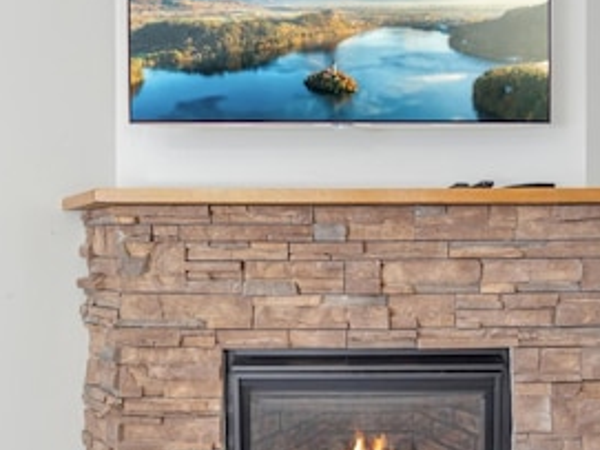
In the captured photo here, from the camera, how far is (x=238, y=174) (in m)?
2.10

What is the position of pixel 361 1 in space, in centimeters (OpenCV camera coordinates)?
(20, -67, 194)

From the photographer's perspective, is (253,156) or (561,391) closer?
(561,391)

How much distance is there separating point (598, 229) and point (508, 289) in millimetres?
312

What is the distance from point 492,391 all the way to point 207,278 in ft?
2.98

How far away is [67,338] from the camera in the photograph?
210 centimetres

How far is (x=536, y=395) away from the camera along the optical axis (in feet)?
5.73

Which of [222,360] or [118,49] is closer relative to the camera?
[222,360]

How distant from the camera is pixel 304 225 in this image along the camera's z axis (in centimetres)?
183

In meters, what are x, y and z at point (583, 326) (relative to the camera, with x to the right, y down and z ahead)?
(0.84, 0.30, 1.74)

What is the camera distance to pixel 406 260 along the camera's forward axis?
71.1 inches

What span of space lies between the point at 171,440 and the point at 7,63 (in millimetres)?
1236

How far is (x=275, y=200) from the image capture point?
177cm

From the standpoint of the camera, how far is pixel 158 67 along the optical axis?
2.01 meters

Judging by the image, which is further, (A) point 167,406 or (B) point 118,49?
(B) point 118,49

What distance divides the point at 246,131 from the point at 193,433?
0.96 metres

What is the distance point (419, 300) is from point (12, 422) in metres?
1.29

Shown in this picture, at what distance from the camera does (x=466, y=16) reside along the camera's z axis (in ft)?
6.24

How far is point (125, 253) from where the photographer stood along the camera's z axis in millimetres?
1895

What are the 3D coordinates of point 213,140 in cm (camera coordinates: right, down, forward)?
(-27, -27, 212)

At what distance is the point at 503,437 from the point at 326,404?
540 millimetres
